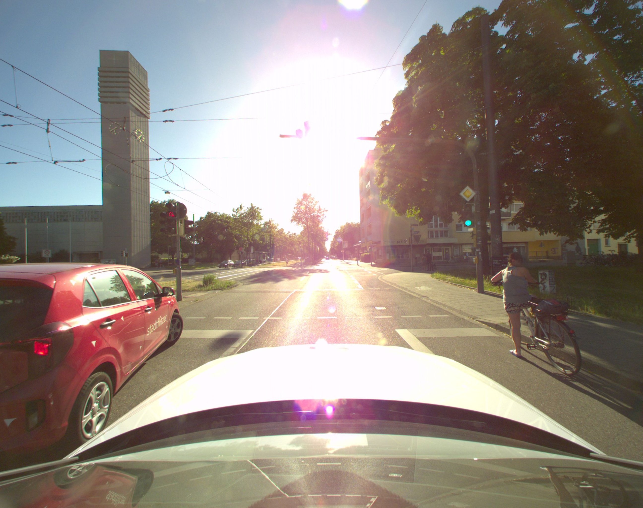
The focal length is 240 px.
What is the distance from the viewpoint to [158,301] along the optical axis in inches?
136

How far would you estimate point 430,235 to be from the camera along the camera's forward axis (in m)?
40.3

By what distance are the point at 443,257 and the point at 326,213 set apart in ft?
76.6

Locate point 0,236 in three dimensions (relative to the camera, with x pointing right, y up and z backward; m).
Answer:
(-66.89, 3.29, -49.48)

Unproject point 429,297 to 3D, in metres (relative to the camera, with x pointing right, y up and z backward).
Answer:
(3.63, -1.55, -8.41)

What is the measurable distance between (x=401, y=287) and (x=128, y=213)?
170 ft

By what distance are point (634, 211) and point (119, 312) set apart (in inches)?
751

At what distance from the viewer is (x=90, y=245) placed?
56943mm

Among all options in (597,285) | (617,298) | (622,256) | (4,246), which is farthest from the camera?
(4,246)

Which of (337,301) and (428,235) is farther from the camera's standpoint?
(428,235)

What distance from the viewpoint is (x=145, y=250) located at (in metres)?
47.5

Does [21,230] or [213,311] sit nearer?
[213,311]

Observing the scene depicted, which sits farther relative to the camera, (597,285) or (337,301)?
(597,285)

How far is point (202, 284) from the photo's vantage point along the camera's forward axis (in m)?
12.9

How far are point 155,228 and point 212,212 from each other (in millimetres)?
23015

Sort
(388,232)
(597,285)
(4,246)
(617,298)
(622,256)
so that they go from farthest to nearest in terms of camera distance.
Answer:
(4,246) → (388,232) → (622,256) → (597,285) → (617,298)

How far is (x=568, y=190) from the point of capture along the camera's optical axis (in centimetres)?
866

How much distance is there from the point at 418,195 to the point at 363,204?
129 feet

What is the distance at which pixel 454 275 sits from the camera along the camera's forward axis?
13225 mm

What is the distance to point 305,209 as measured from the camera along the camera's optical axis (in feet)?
148

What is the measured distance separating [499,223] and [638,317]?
569 cm

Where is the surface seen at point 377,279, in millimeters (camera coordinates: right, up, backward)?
(3135, -1632, -14542)

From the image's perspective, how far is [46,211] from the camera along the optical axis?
56.7m
